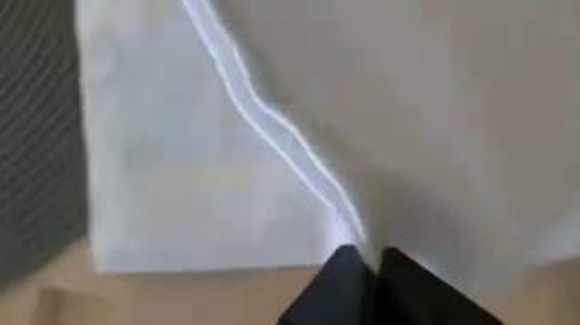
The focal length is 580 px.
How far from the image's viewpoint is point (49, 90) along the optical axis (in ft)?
0.89

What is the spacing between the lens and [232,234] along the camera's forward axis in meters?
0.26

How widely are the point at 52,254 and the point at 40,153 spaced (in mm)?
46

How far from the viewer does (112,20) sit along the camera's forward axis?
0.896ft

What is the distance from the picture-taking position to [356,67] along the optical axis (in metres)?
0.25

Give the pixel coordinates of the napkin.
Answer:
[334, 230]

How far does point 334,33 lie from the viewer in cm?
25.6

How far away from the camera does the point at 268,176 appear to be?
262mm

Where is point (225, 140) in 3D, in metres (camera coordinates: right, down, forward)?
(-0.029, -0.010, 0.265)

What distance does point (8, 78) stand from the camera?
273 millimetres

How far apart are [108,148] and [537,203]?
193 millimetres

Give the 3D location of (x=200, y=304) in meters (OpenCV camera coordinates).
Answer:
(-0.040, 0.063, 0.260)

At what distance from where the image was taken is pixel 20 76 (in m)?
0.27

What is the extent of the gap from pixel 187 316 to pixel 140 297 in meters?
0.02

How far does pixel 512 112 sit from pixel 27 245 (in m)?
0.23
